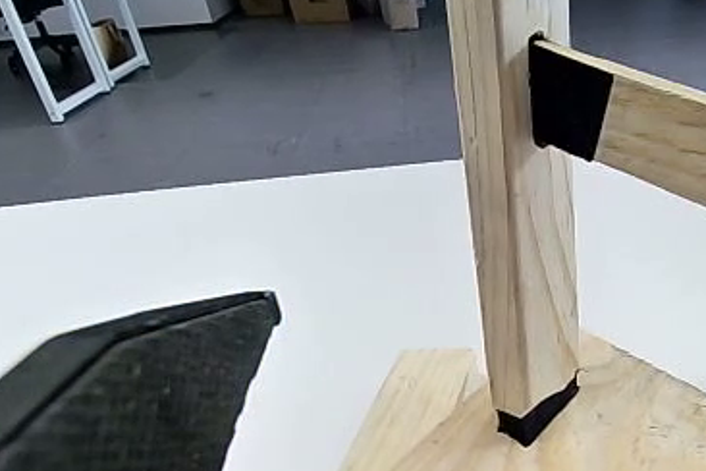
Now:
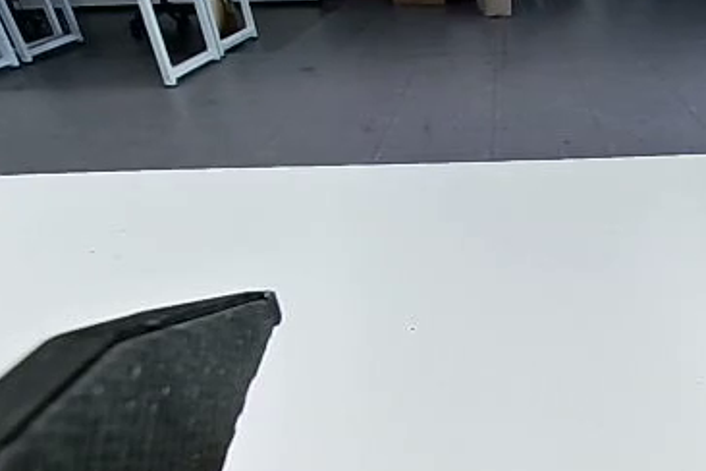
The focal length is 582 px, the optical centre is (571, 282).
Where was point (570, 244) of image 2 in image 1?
[428, 230]
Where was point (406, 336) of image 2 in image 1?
hidden
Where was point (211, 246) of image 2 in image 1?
[77, 262]
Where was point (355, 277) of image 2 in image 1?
[220, 276]
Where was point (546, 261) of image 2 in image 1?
[405, 247]
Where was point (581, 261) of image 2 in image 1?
[437, 244]
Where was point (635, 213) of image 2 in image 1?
hidden
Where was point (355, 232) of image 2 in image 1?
[222, 237]
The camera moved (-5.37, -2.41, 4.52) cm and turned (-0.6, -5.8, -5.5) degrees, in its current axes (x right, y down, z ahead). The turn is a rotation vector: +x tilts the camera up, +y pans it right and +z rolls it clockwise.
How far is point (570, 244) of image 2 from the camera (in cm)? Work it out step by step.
In image 1: (428, 230)
Lens distortion: small
Corrected for the turn = (428, 230) rotated by (0.6, 5.8, 5.5) degrees = (495, 214)
Shift in x = 495 − 570 = -75 px
Pixels from centre = 495 − 571 = -76 px
Depth = (focal length × move right − pixels from centre × move ahead) / shift = (582 × (-5.37) − (-76) × 4.52) / (-75) = (-3125.34 − (-343.52)) / (-75) = -2781.82 / (-75) = 37.1 cm
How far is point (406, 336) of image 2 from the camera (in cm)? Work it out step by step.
In image 1: hidden, so can't triangulate
Depth ≈ 30.3 cm
